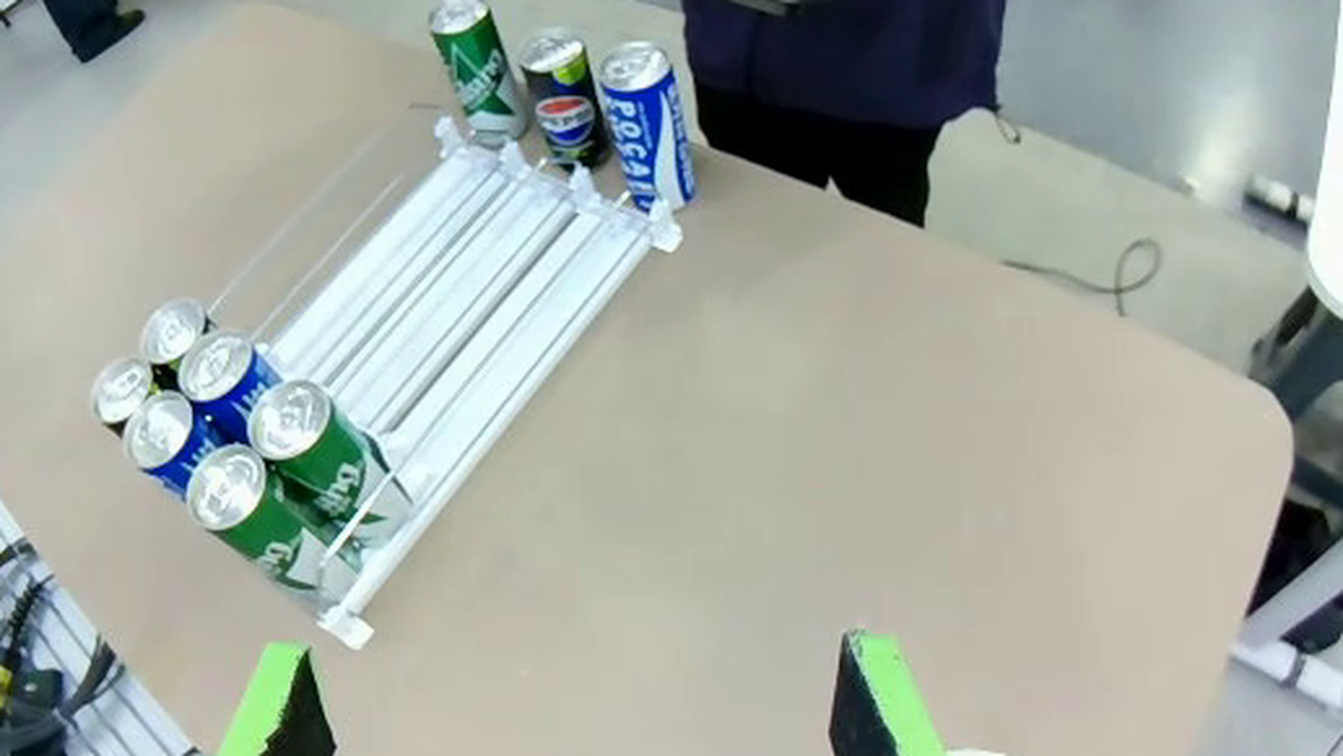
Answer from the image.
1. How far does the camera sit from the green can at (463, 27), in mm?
I'd say 700 millimeters.
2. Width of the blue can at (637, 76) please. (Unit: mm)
Around 52 millimeters across.
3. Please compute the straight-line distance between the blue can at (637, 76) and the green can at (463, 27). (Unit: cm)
The distance is about 16.8 centimeters.
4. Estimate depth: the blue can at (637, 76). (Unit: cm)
The depth is 62.1 centimeters.
